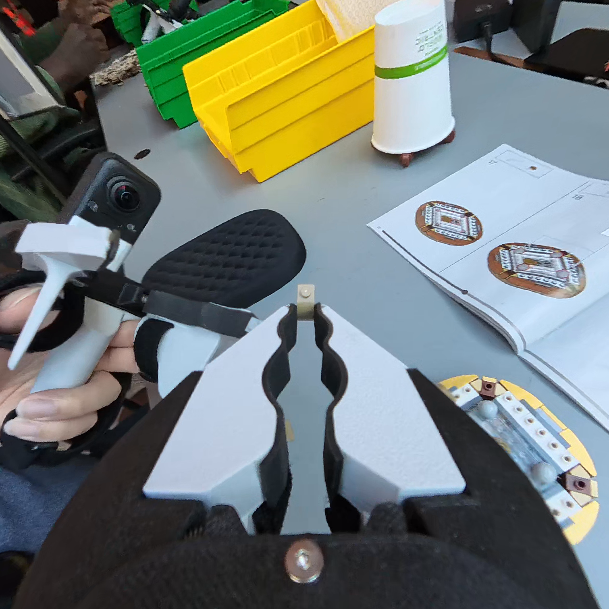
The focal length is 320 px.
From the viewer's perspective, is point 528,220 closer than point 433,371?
No

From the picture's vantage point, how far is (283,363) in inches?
4.22

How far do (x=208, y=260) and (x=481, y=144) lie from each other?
33.0 cm

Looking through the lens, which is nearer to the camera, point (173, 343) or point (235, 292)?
point (173, 343)

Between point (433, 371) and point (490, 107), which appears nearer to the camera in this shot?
point (433, 371)

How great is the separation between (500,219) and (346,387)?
0.292 metres

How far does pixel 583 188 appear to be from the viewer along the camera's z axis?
295mm

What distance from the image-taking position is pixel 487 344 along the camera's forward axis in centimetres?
23.5

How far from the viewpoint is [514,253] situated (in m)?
0.267

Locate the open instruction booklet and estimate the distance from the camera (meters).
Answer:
(576, 283), 0.229 meters

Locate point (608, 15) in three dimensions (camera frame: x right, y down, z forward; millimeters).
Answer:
(413, -387, 477)

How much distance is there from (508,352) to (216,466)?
0.231 metres

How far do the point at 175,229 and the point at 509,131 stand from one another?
421 millimetres

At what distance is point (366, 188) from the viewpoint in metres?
0.392

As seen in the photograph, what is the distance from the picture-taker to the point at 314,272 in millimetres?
332

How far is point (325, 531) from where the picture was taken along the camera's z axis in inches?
7.46

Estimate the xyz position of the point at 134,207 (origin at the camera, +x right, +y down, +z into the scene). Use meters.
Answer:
(-0.122, -0.067, 0.242)

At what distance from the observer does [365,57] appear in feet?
1.361
